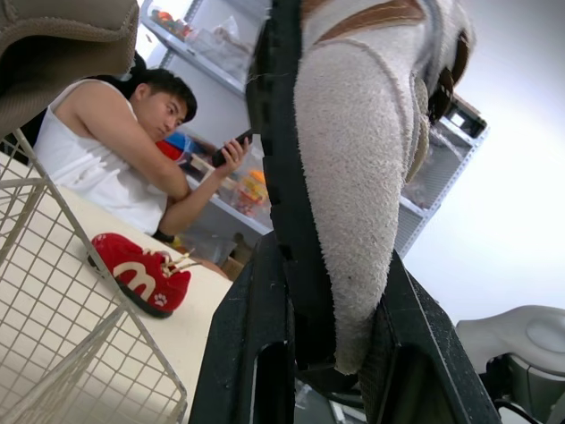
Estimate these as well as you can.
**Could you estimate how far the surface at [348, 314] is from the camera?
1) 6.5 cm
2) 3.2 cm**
1

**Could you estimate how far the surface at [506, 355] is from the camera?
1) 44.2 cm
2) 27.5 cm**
2

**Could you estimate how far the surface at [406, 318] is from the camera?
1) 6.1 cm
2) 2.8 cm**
1

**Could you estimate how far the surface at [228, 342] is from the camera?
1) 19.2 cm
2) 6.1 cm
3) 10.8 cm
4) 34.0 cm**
2

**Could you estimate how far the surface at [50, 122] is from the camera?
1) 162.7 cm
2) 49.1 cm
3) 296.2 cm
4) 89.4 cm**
4

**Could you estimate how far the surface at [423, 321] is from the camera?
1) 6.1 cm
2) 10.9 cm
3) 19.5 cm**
1

